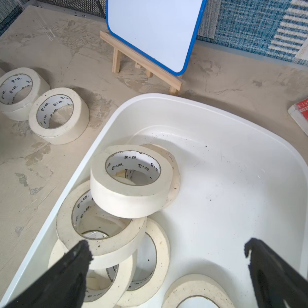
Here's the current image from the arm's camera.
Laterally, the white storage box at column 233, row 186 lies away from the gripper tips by 0.121 m right.
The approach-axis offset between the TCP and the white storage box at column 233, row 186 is 0.213 m.
